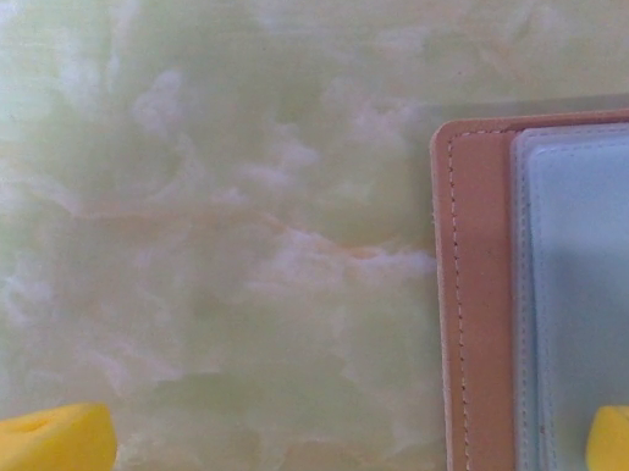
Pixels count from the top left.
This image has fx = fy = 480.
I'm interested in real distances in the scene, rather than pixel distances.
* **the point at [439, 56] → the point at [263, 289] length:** 0.06 m
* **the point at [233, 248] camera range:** 0.11 m
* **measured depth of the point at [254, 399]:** 0.10 m
